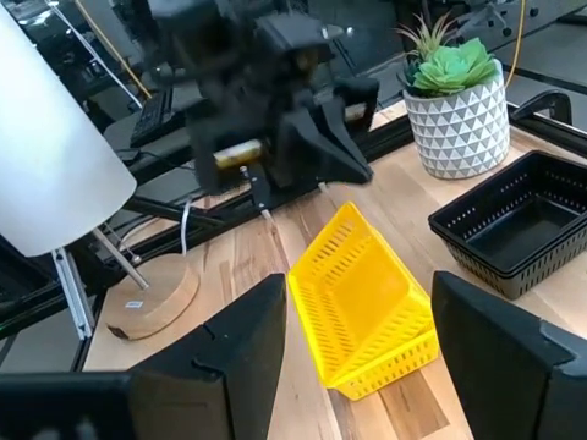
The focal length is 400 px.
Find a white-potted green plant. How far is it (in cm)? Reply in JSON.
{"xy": [453, 78], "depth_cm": 49.4}
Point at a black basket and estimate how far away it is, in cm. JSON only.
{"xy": [531, 218], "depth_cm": 45.2}
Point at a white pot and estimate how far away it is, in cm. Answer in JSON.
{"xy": [457, 121], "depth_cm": 51.5}
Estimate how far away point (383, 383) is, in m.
0.358
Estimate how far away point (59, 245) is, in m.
0.444
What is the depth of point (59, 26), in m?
3.113
